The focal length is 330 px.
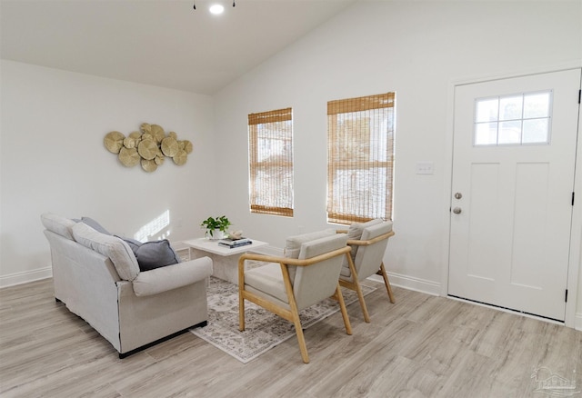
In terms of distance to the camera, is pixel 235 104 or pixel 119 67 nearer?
pixel 119 67

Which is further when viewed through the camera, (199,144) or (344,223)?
(199,144)

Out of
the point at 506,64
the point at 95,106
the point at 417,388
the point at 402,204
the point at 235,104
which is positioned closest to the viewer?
the point at 417,388

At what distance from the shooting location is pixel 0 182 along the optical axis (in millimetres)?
3760

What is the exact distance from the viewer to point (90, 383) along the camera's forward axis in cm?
213

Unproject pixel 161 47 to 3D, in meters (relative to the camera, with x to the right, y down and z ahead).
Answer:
(-1.57, -1.84, 4.06)

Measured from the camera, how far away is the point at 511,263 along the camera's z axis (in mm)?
3074

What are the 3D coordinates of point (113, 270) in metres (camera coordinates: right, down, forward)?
(-1.21, 0.49, 2.29)

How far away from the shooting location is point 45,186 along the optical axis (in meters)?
4.09

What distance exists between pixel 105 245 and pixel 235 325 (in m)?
1.24

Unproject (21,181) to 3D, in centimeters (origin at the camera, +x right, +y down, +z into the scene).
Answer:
(-315, -21, 390)

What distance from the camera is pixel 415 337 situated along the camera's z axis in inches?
104

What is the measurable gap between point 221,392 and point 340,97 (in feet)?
11.1

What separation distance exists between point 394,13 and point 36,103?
4.26 meters

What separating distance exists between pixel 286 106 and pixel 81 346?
3.64 m

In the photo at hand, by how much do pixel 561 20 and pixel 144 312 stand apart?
3.98 m

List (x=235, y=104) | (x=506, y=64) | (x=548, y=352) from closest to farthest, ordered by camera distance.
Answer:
(x=548, y=352), (x=506, y=64), (x=235, y=104)

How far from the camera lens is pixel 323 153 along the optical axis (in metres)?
4.40

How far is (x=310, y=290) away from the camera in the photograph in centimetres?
243

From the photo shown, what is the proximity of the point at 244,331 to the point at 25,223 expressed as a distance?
312cm

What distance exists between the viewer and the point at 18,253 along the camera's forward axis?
395cm

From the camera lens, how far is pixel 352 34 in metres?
3.98

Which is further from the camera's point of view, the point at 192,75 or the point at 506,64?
the point at 192,75
